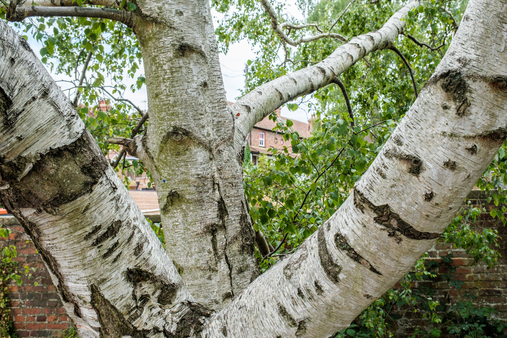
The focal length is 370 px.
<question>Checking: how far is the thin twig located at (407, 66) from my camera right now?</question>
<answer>138.2 cm.</answer>
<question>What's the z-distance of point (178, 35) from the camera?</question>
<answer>78.9 cm.</answer>
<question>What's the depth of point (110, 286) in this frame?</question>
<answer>54.2 cm.</answer>
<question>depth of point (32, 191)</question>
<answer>50.4 cm.</answer>
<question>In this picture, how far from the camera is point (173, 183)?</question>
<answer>77.6 cm.</answer>
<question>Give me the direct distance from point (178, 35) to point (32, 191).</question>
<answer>45.1 cm.</answer>
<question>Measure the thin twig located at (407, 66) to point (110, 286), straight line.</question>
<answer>128.6 cm.</answer>
